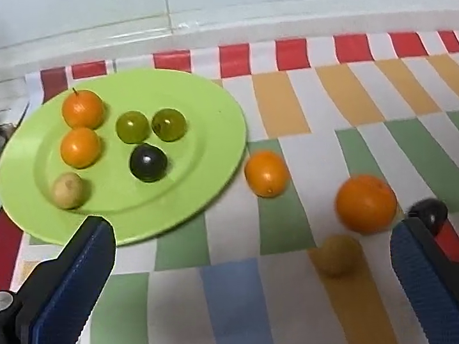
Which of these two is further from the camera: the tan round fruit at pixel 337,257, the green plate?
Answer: the green plate
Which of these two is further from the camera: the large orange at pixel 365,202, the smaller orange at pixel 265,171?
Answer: the smaller orange
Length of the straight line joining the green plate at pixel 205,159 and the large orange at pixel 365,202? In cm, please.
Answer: 12.6 centimeters
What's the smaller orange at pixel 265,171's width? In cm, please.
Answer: 3.0 centimeters
